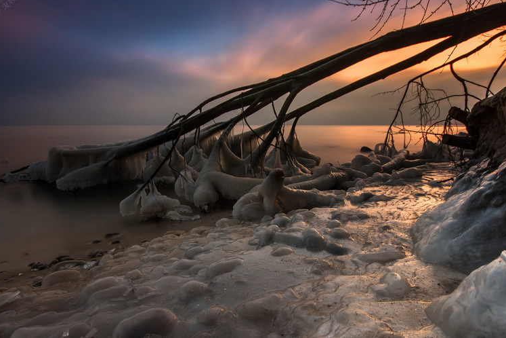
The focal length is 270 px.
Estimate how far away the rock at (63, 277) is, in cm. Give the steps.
Edges: (41, 281), (81, 272)
Real size ≈ 24.0 cm
Size in the image = √((81 − 41)² + (281 − 272)²) = 41 px
Distance = focal length × real size / size in the image = 270 × 24.0 / 41 = 158.0 cm
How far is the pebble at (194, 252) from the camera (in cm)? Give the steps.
Edges: (185, 257), (201, 246)
Real size ≈ 12.9 cm
Size in the image = √((201 − 185)² + (257 − 246)²) = 19 px
Distance = focal length × real size / size in the image = 270 × 12.9 / 19 = 183.3 cm
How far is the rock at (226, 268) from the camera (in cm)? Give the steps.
Edges: (205, 273), (243, 260)
Real size ≈ 21.6 cm
Size in the image = √((243 − 205)² + (273 − 260)²) = 40 px
Distance = focal length × real size / size in the image = 270 × 21.6 / 40 = 145.8 cm
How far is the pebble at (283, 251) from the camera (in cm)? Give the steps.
Edges: (270, 254), (293, 250)
Real size ≈ 13.7 cm
Size in the image = √((293 − 270)² + (254 − 250)²) = 23 px
Distance = focal length × real size / size in the image = 270 × 13.7 / 23 = 160.8 cm
